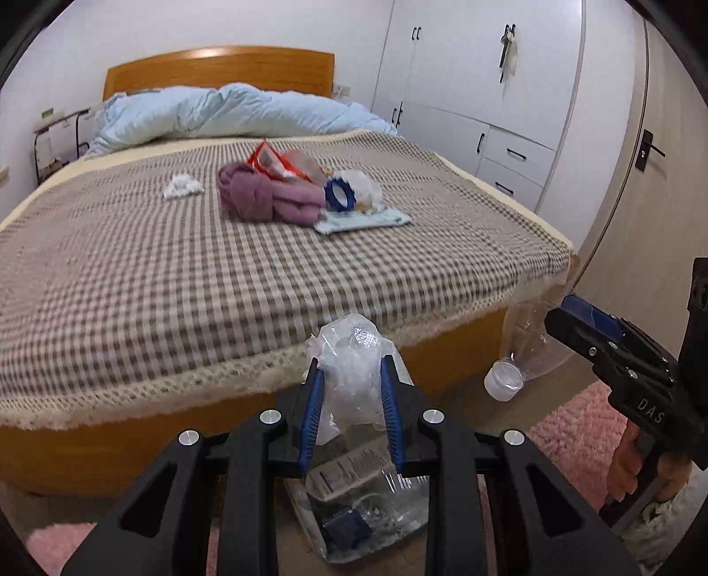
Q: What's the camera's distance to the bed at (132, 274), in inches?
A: About 8 inches
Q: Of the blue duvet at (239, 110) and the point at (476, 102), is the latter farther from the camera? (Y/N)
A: Y
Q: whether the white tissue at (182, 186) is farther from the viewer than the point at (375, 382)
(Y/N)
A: Y
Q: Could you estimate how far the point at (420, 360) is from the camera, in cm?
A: About 35 centimeters
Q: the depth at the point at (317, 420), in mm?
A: About 91 millimeters
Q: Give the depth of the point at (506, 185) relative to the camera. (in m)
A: About 1.17 meters
